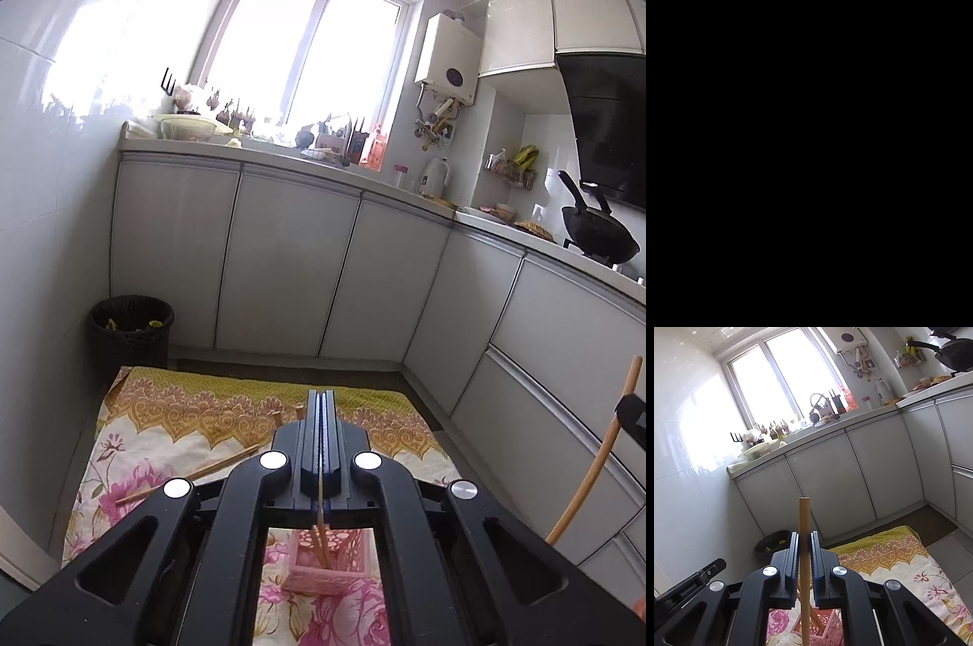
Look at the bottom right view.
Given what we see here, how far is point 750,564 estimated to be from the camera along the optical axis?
35.76 inches

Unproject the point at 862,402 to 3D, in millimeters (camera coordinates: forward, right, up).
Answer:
(1418, 455, 783)

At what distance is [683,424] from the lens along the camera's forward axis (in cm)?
73.4

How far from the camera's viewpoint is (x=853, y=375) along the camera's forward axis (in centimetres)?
136.5

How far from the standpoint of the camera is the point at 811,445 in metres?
1.028

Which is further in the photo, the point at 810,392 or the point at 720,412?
the point at 810,392

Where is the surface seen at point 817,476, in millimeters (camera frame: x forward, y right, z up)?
(1072, 23, 62)

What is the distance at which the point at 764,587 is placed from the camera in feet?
0.203

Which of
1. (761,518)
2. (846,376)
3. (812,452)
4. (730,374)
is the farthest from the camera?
(730,374)

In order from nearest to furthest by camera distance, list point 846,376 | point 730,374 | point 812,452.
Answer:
1. point 812,452
2. point 846,376
3. point 730,374

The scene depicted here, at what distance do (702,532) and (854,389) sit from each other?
1616 mm

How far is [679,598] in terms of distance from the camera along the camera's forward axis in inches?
3.98

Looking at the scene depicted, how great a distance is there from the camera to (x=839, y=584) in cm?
6.9

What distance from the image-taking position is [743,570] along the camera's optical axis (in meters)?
0.822

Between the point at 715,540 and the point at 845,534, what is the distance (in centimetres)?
84.1

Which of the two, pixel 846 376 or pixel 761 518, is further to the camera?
pixel 846 376

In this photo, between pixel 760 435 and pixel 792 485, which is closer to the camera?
pixel 792 485

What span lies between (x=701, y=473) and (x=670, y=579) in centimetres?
59.2

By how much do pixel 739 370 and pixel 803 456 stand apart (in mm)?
1510

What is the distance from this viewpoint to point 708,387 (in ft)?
3.658

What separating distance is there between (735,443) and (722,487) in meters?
0.523

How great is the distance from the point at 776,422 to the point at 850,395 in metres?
0.767

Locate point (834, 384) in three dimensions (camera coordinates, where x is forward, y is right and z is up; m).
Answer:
(1.511, 0.221, 1.028)
